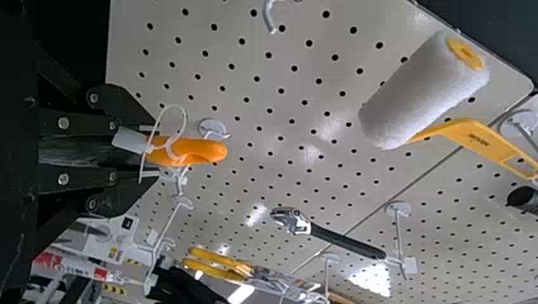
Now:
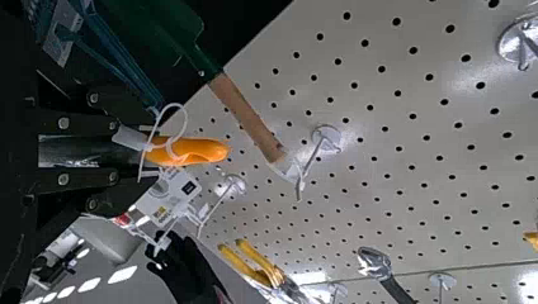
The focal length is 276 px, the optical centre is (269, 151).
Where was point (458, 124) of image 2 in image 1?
[296, 67]
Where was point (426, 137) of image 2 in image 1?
[282, 90]
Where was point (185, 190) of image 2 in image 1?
[125, 226]
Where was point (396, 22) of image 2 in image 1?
[188, 11]
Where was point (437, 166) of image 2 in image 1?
[309, 110]
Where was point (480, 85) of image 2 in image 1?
[284, 27]
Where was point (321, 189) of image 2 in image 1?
[244, 174]
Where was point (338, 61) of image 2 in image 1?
[174, 63]
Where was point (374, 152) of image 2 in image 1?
[255, 123]
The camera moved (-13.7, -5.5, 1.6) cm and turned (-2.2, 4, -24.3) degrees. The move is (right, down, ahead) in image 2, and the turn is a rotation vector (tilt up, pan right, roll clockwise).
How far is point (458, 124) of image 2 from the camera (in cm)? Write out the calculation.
Match in image 1: (296, 67)
Lens distortion: small
Without the rotation = (296, 67) rotated by (2.2, -4, 24.3) degrees = (312, 71)
Disparity in x = 312 − 458 = -146 px
Pixels from centre = 312 − 269 = 43 px
Depth = (focal length × move right − pixels from centre × move ahead) ÷ disparity = (276 × (-13.7) − 43 × 1.6) ÷ (-146) = (-3781.2 − 68.8) ÷ (-146) = -3850 ÷ (-146) = 26.4 cm
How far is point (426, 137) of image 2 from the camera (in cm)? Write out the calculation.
Match in image 1: (282, 90)
Lens distortion: small
Without the rotation = (282, 90) rotated by (2.2, -4, 24.3) degrees = (290, 86)
Disparity in x = 290 − 426 = -136 px
Pixels from centre = 290 − 269 = 21 px
Depth = (focal length × move right − pixels from centre × move ahead) ÷ disparity = (276 × (-13.7) − 21 × 1.6) ÷ (-136) = (-3781.2 − 33.6) ÷ (-136) = -3814.8 ÷ (-136) = 28.1 cm
